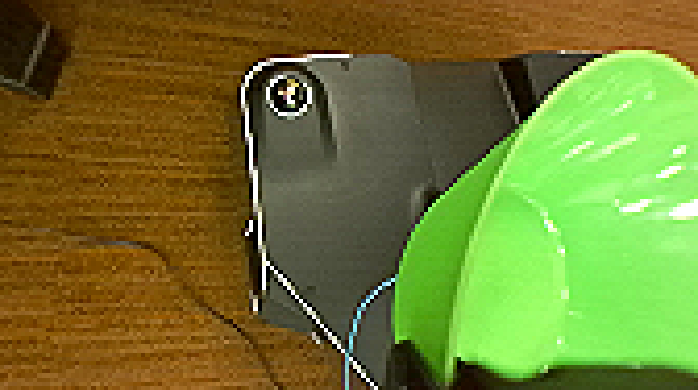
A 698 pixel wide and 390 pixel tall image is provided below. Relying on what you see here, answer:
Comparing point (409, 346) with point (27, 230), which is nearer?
point (409, 346)

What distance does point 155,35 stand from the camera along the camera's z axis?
71.3 cm

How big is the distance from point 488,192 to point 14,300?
0.802 m

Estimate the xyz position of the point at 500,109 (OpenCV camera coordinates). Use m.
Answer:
(0.240, -0.135, 0.597)

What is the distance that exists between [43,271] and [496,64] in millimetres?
831

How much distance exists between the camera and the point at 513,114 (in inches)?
23.51

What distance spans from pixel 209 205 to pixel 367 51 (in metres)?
0.465

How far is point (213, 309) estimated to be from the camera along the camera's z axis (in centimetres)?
68.7

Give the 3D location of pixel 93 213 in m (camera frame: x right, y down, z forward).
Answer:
(-0.447, 0.033, 0.659)

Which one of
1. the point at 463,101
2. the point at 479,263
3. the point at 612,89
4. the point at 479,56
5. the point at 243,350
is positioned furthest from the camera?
the point at 479,56

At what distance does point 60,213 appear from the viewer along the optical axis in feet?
2.127

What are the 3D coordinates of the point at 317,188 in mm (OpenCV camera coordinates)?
(-38, -8, 460)

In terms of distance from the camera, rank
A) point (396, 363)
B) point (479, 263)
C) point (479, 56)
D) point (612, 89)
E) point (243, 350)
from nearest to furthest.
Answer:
1. point (396, 363)
2. point (612, 89)
3. point (479, 263)
4. point (243, 350)
5. point (479, 56)

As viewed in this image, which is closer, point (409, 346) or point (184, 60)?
point (409, 346)

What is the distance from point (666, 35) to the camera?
41.92 inches

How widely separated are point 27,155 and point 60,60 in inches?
6.94

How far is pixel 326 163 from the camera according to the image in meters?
0.469

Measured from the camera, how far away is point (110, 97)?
0.681 meters

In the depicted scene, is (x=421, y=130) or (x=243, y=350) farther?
(x=243, y=350)

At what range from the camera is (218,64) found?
73.5cm

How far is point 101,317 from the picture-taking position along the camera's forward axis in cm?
64.8

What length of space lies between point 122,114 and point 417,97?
529 mm

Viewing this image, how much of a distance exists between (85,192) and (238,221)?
0.267 meters
